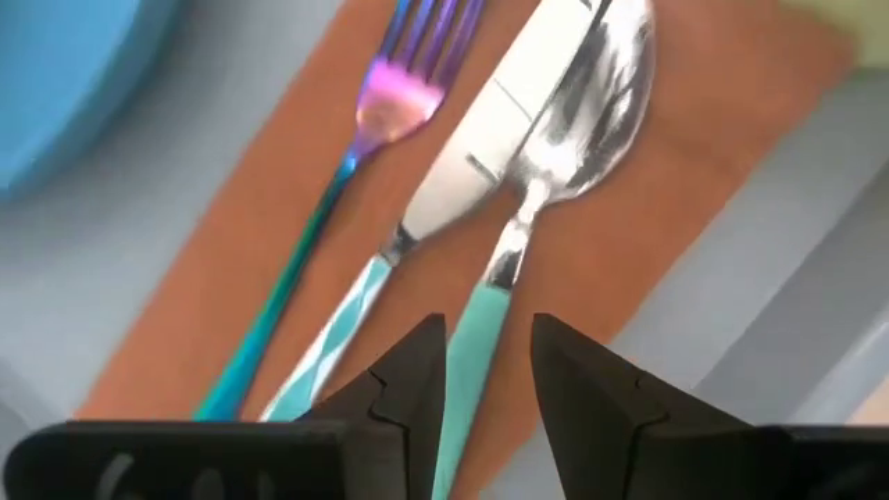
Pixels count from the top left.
The fork near column 409, row 81 is out of line with the gripper, and to fix that it must be moved in the image to the right.
In this photo, the way the fork near column 409, row 81 must go, left or right, to reach the spoon near column 581, row 134 is right.
Which way the orange-brown napkin near column 752, row 60 moves to reach the spoon near column 581, row 134, left or right in the image: left.
